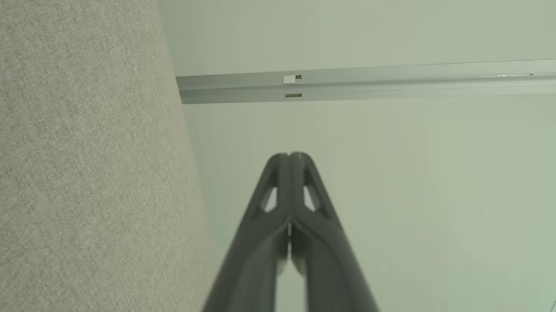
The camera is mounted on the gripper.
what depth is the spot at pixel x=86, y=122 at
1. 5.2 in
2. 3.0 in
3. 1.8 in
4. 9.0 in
4. 9.0 in
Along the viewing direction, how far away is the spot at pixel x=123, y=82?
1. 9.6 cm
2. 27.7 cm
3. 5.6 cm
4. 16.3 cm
2. 27.7 cm
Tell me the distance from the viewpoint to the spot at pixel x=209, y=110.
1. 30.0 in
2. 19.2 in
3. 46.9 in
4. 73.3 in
1. 30.0 in
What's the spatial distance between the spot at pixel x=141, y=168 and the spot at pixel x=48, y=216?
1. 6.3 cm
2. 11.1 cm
2. 11.1 cm
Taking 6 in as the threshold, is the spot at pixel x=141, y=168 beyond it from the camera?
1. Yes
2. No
1. Yes
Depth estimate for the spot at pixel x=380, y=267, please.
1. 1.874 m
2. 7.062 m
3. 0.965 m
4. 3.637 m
3. 0.965 m
